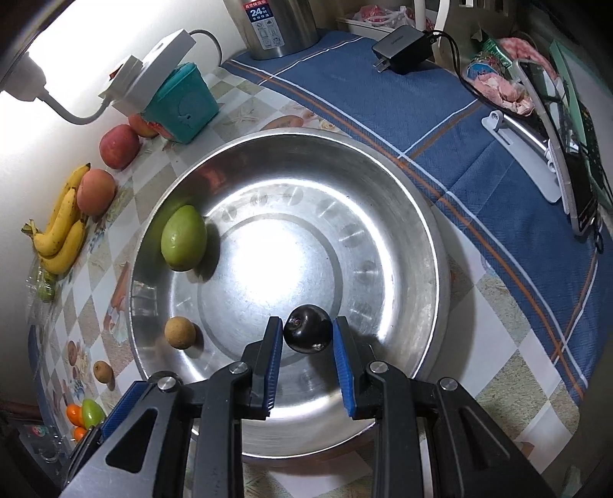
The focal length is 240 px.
farther from lens, the shiny round steel bowl located at <429, 245> or the point at <336, 377>: the point at <336, 377>
the smooth green fruit located at <183, 238> distance from viewpoint: 6.1 inches
depth order the rough tan ball-shaped fruit located at <179, 332> vs the point at <318, 123> - farther: the point at <318, 123>
line length the shiny round steel bowl located at <429, 245> to the point at <302, 219>: 3.6 inches
more remote of the point at <340, 109> and the point at <352, 293>: the point at <340, 109>
the point at <375, 300> or the point at <302, 219> nearer camera: the point at <375, 300>
the point at <199, 392> z distance from camera: 2.6 inches
d(the smooth green fruit located at <183, 238>, the rough tan ball-shaped fruit located at <179, 332>): 2.7 inches
